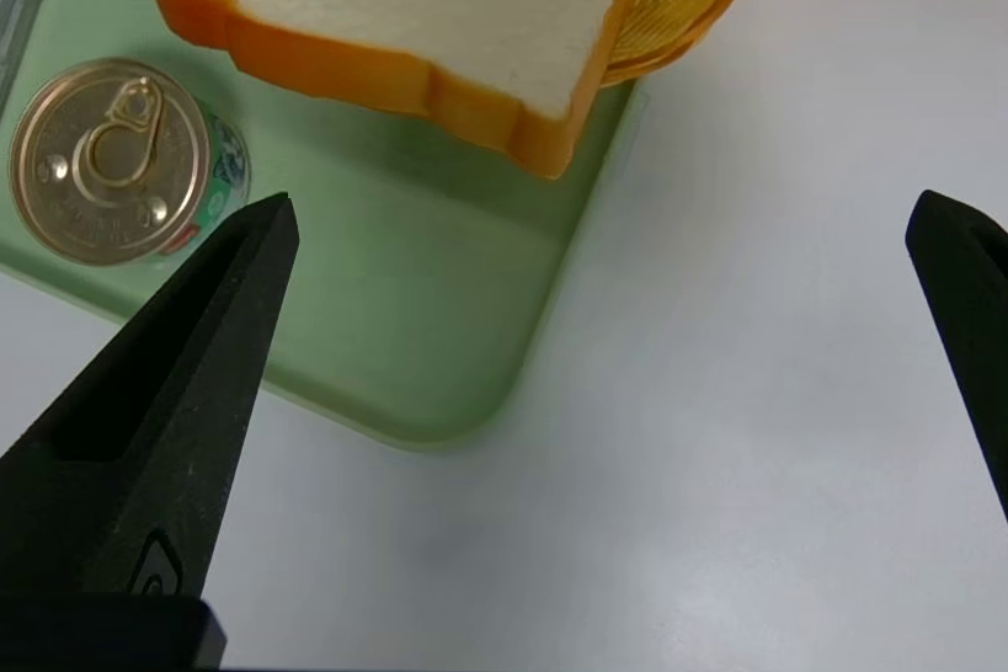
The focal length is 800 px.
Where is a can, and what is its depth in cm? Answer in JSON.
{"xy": [127, 159], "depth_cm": 25.1}
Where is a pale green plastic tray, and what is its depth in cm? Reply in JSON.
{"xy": [433, 227], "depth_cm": 27.4}
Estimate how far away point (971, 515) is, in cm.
25.2
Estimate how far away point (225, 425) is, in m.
0.09
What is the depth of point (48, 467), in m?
0.07
